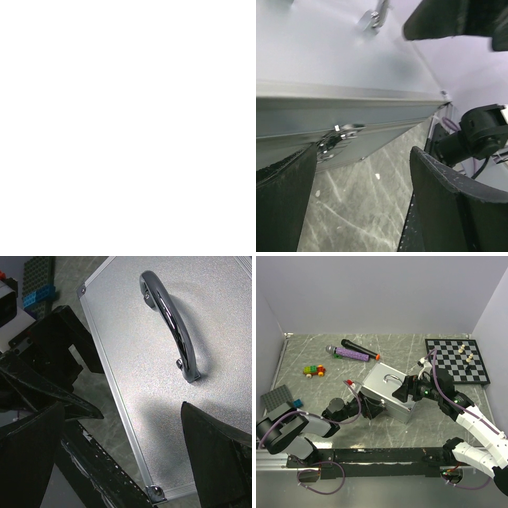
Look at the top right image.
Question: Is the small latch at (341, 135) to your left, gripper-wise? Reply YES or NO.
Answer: YES

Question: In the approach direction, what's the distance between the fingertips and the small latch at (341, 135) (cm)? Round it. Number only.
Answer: 1

